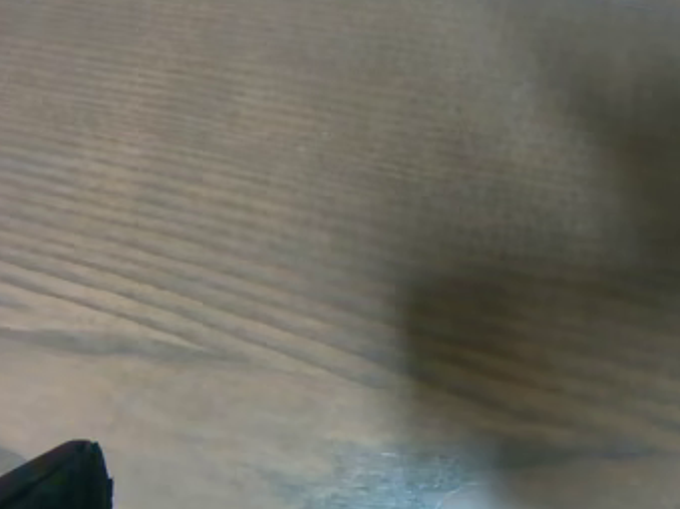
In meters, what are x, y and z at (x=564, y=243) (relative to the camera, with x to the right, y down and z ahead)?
(0.079, -0.004, 0.220)

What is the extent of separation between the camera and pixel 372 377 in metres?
0.230

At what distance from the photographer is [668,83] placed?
223mm

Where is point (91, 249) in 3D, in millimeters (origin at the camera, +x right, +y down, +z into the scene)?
(-95, -2, 278)

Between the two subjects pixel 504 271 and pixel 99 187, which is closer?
pixel 504 271

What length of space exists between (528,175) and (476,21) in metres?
0.071

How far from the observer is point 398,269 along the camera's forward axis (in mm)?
237

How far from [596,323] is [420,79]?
117 mm

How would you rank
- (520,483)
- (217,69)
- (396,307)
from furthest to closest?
(217,69) → (396,307) → (520,483)

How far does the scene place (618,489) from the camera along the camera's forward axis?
0.195m

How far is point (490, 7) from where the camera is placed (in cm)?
25.4

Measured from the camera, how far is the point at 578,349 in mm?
210

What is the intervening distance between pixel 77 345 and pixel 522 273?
0.169m

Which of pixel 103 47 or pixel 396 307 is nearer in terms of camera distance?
pixel 396 307

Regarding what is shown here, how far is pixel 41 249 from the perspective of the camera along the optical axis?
0.285 metres

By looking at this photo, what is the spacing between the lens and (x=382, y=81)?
0.260 metres

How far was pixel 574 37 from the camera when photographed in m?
0.239

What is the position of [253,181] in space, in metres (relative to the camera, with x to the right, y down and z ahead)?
(-0.032, -0.029, 0.265)

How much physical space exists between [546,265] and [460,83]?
0.265ft

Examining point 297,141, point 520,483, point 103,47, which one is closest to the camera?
point 520,483

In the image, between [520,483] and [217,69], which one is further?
[217,69]

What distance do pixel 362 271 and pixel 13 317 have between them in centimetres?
14.0

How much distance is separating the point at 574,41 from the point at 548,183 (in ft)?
0.197
